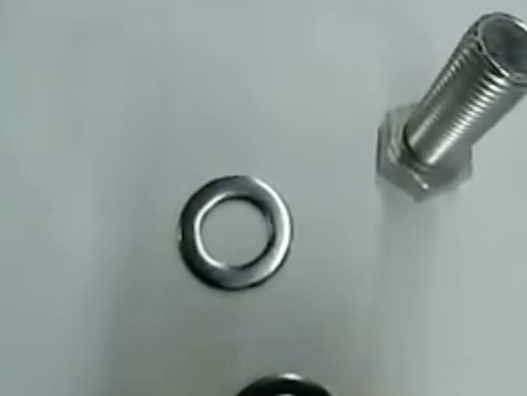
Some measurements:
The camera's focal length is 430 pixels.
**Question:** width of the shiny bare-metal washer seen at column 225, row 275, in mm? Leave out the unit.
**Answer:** 35

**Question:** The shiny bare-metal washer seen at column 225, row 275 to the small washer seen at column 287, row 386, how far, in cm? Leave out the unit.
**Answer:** 3.9

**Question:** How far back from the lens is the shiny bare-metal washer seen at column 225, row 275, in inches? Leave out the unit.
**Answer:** 5.1

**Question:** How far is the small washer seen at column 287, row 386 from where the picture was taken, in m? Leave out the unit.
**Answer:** 0.123

